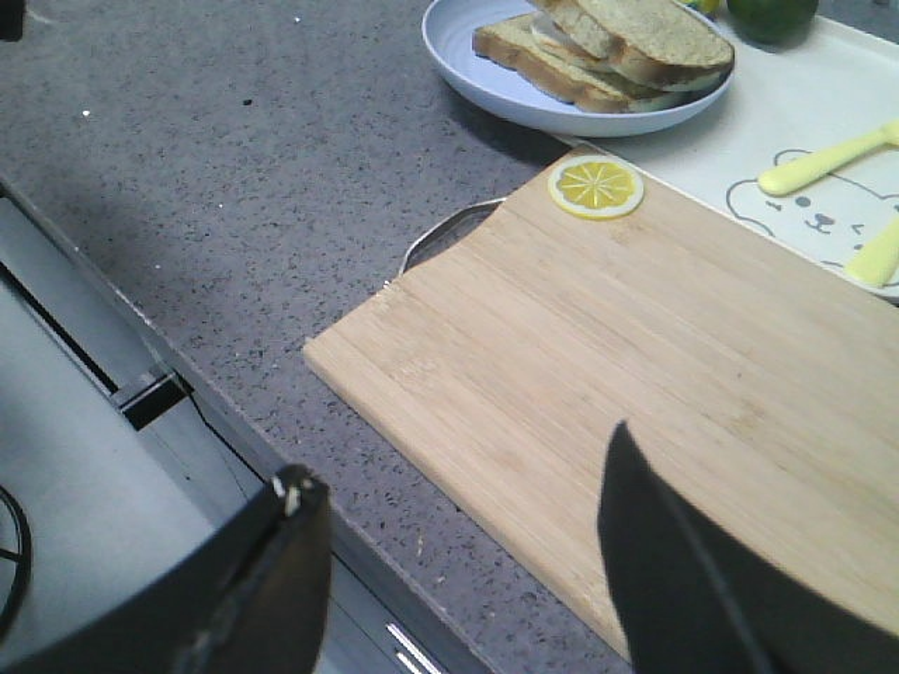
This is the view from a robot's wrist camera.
Should the end effector go left or right so it's aligned with the cutting board at pixel (x=747, y=365)?
1) left
2) right
2
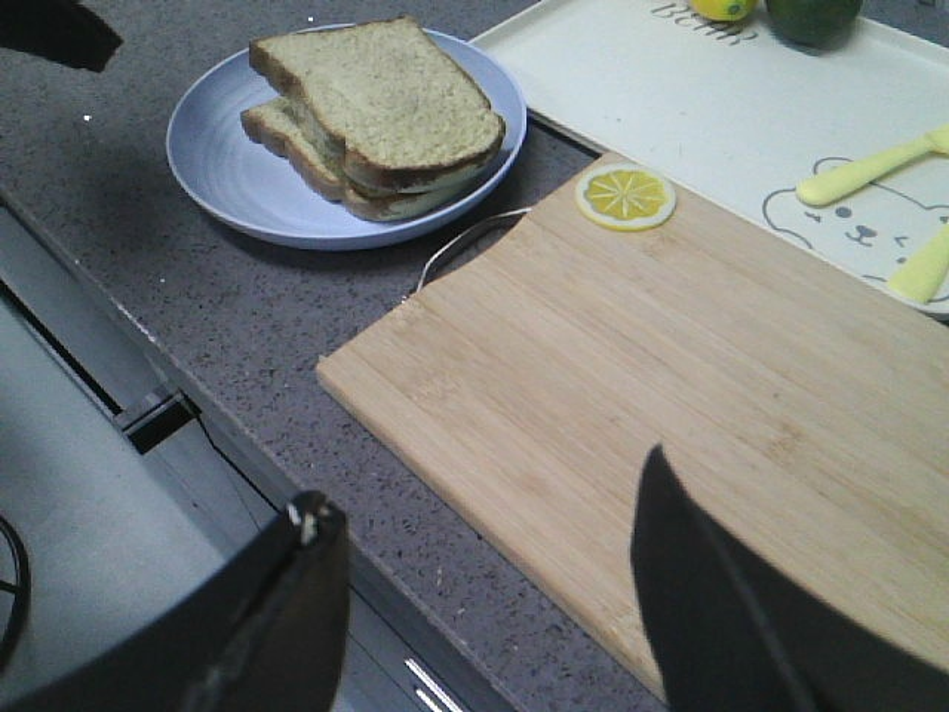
Should the end effector go left or right so it's aligned with the wooden cutting board at pixel (x=525, y=381)?
1) left
2) right
2
